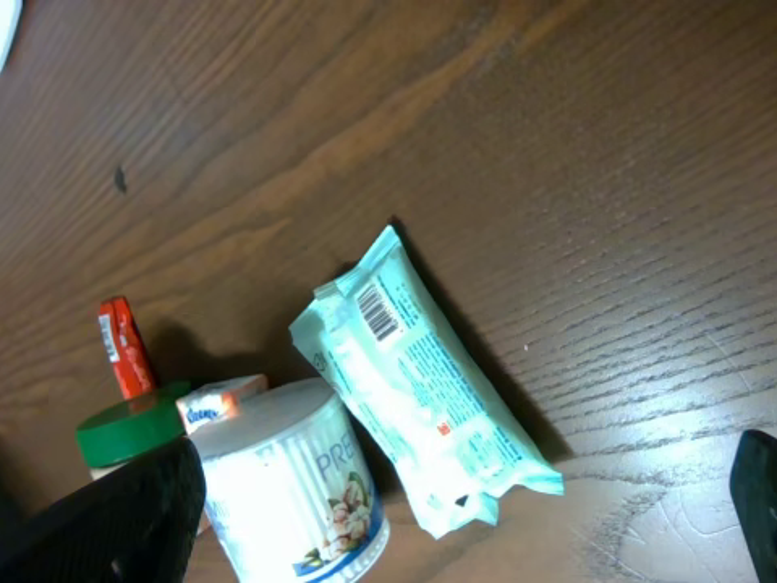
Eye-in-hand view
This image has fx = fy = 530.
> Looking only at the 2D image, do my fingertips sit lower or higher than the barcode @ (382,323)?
The fingertips are lower in the 2D image.
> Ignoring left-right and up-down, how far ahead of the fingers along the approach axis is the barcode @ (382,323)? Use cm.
It's 13.2 centimetres.
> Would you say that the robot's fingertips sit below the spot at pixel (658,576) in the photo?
No.
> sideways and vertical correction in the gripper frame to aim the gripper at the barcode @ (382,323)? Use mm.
Shift 34 millimetres to the left and 38 millimetres down.
